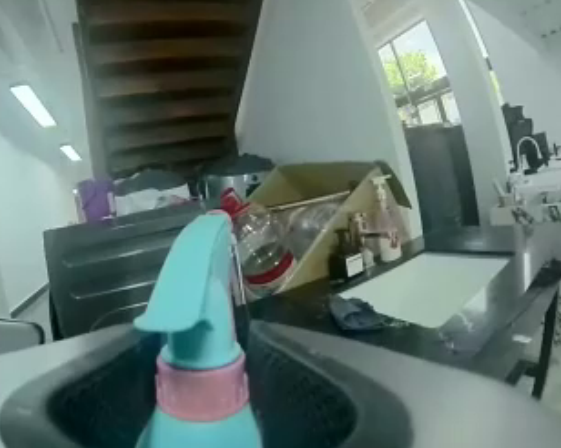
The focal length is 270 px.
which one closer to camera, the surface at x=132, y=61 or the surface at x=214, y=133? surface at x=132, y=61
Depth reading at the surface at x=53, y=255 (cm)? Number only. 56
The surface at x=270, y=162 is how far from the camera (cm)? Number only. 188
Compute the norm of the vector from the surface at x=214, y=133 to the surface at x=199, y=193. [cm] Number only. 78
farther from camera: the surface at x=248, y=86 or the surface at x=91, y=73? surface at x=248, y=86
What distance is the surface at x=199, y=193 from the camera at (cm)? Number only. 189
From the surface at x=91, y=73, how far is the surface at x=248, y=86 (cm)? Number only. 125
